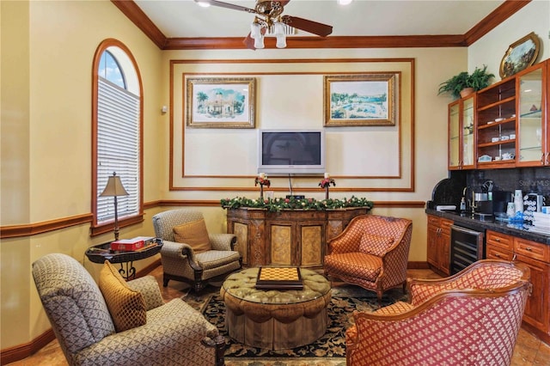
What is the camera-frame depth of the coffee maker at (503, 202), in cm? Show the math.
Opposite edges: (497, 190), (497, 214)
Actual size across the view ≈ 30.4 cm
Size in pixels = 214 − 190 = 24 px
Focal length ≈ 280 px
Distance from the camera = focal length × actual size ÷ size in pixels = 280 × 30.4 ÷ 24 = 354.7 cm
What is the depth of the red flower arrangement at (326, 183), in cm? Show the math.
Opposite edges: (318, 183), (335, 183)
Actual size across the view ≈ 24.6 cm
Size in pixels = 335 − 318 = 17 px
Distance from the camera = focal length × actual size ÷ size in pixels = 280 × 24.6 ÷ 17 = 405.2 cm
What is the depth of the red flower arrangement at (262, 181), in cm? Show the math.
Opposite edges: (254, 180), (270, 181)
Actual size across the view ≈ 22.6 cm
Size in pixels = √((270 − 254)² + (181 − 180)²) = 16 px
Distance from the camera = focal length × actual size ÷ size in pixels = 280 × 22.6 ÷ 16 = 395.5 cm
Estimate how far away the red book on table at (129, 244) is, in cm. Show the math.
Opposite edges: (110, 247), (144, 243)
Actual size across the view ≈ 32.2 cm
Size in pixels = √((144 − 110)² + (247 − 243)²) = 34 px
Distance from the camera = focal length × actual size ÷ size in pixels = 280 × 32.2 ÷ 34 = 265.2 cm
